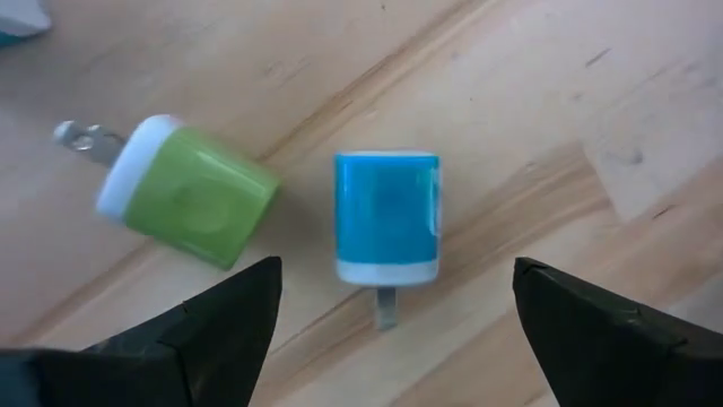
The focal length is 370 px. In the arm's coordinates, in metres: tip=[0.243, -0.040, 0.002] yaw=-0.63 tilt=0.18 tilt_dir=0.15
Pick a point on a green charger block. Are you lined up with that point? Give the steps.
Green charger block: at (185, 191)
Spot straight below the gripper: (398, 271)
Error right in the image ≈ -0.054 m
Error up in the image ≈ 0.029 m
Image right, in the arm's axes = (cos(yaw), sin(yaw)) = (cos(-0.63), sin(-0.63)) = (0.808, -0.589)
Image up, in the arm's axes = (-sin(yaw), cos(yaw)) = (0.589, 0.808)
Move = error right × image right + error up × image up = -0.054 × (0.808, -0.589) + 0.029 × (0.589, 0.808) = (-0.027, 0.055) m
New position = tip + move = (0.243, -0.040) + (-0.027, 0.055) = (0.216, 0.015) m
Length of the move = √((-0.027)² + 0.055²) = 0.061 m
Lined up (within 0.02 m)? 0.061 ≥ 0.02, so no
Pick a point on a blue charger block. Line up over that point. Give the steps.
Blue charger block: at (385, 217)
Spot straight below the gripper: (398, 271)
Error right in the image ≈ -0.006 m
Error up in the image ≈ 0.020 m
Image right, in the arm's axes = (cos(yaw), sin(yaw)) = (cos(-0.63), sin(-0.63)) = (0.808, -0.589)
Image up, in the arm's axes = (-sin(yaw), cos(yaw)) = (0.589, 0.808)
Move = error right × image right + error up × image up = -0.006 × (0.808, -0.589) + 0.020 × (0.589, 0.808) = (0.007, 0.020) m
New position = tip + move = (0.243, -0.040) + (0.007, 0.020) = (0.250, -0.020) m
Length of the move = √(0.007² + 0.020²) = 0.021 m
Lined up already (within 0.02 m)? 0.021 ≥ 0.02, so no
